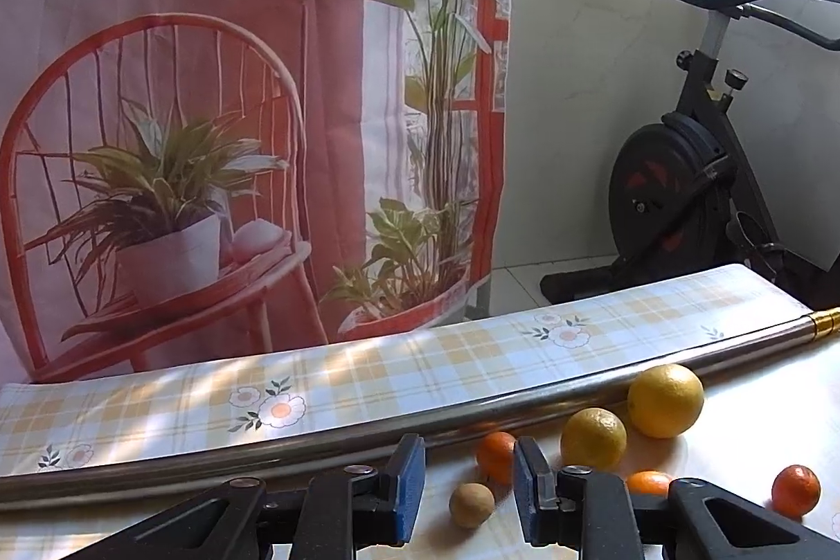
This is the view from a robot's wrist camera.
the checked tablecloth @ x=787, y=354 camera depth (centimetres): 46.2
farther item, the long metal pole vs the printed curtain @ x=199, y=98: printed curtain
camera range to the brown fruit (centimetres): 29.9
camera range to the exercise bike (centimetres): 108.6
the brown fruit width across (centimetres): 2.7
